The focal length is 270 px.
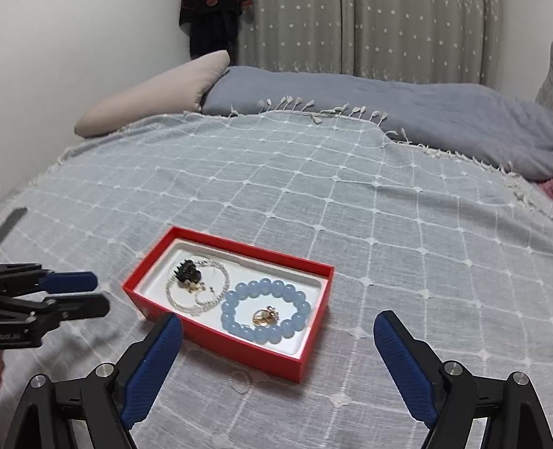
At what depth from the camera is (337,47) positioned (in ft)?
5.923

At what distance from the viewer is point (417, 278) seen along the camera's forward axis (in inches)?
11.02

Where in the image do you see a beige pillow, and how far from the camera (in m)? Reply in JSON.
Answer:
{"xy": [157, 106], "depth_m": 0.802}

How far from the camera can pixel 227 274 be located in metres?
0.250

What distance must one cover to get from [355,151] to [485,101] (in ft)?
2.709

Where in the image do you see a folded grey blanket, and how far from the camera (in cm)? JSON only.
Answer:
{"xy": [430, 119], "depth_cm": 65.2}

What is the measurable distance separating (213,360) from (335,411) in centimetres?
11.8

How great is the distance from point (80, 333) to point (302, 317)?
0.253 metres

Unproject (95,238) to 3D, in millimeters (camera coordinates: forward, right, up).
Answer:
(361, -291, -18)

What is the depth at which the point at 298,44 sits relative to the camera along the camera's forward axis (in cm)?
190.9

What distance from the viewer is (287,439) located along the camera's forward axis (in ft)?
0.516

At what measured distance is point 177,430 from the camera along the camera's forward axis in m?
0.161

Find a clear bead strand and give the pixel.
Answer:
(200, 299)

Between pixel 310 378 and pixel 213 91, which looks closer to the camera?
pixel 310 378

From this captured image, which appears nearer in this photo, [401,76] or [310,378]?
[310,378]

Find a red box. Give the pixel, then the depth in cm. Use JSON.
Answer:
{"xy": [313, 271], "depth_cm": 23.5}

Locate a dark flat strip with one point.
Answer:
(5, 229)

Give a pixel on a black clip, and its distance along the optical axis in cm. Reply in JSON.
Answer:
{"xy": [188, 273], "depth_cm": 24.5}

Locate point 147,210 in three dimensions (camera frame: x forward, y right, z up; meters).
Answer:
(0.407, -0.214, 0.025)

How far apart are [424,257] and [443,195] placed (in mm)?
142

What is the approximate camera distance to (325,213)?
0.382 meters

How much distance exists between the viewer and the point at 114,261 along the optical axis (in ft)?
1.030

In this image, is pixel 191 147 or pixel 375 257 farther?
pixel 191 147
